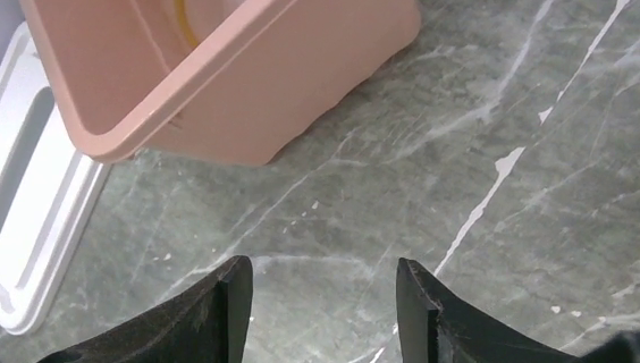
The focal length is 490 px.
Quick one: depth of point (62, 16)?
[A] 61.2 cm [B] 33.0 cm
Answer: B
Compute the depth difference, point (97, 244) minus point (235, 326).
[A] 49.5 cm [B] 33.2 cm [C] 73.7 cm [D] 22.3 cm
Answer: B
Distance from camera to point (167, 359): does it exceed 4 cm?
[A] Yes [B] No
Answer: A
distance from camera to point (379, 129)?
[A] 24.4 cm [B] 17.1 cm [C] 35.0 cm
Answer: C
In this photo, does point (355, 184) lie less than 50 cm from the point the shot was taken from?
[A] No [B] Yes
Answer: B
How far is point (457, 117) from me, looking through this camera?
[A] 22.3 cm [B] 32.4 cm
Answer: B
